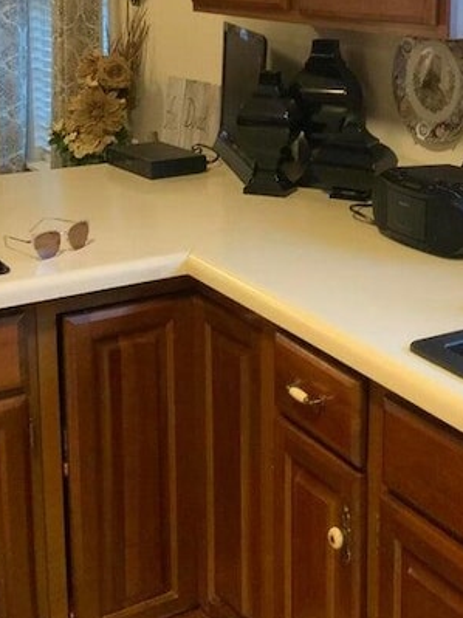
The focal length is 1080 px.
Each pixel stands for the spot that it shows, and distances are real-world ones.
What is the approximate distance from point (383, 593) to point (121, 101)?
72.7 inches

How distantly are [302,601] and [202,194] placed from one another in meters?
0.94

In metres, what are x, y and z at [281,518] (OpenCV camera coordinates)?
(0.09, 0.35, 1.89)

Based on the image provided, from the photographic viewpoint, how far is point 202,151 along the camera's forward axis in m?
2.81

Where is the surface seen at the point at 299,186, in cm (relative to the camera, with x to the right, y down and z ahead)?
(15, -28, 244)

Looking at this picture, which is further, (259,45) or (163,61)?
(163,61)

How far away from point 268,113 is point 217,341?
0.62 metres

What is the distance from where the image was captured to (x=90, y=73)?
3210 mm

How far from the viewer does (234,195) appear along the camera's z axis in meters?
2.39

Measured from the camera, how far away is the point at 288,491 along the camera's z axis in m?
1.85

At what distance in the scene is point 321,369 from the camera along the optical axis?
1.67 m

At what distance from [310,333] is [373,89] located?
2.99 ft

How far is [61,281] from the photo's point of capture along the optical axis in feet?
6.19

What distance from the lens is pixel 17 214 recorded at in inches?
89.3

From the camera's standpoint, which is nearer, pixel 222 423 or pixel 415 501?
pixel 415 501

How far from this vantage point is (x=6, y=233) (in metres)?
2.13

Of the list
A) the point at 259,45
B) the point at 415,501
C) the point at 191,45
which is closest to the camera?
the point at 415,501

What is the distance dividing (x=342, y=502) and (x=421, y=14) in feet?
2.64

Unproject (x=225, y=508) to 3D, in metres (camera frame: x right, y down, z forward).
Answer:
(-0.01, 0.37, 2.10)

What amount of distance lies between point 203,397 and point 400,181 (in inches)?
21.8

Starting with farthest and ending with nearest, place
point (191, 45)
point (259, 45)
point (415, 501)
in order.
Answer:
point (191, 45) > point (259, 45) > point (415, 501)

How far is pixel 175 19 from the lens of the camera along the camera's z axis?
10.3ft

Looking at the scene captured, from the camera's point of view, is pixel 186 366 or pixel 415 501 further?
pixel 186 366
